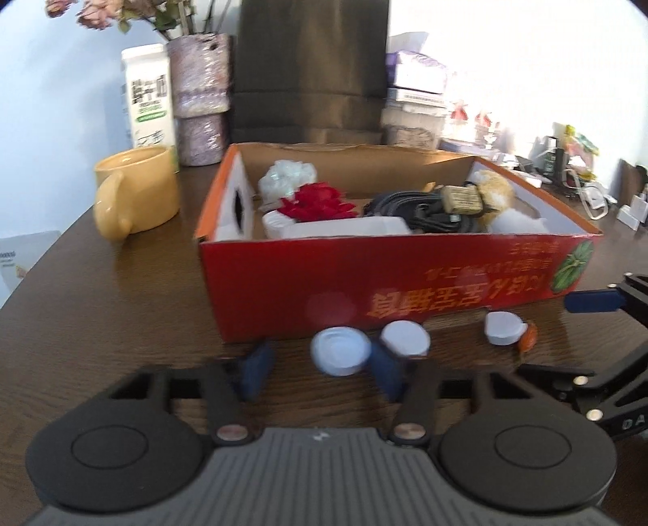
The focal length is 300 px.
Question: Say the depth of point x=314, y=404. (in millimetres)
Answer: 143

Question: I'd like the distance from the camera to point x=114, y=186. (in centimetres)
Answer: 22.4

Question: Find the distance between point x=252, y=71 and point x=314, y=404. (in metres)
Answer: 0.489

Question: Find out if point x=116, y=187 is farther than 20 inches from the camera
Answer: No

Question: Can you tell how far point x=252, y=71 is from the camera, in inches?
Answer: 16.2

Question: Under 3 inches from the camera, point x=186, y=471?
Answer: Yes

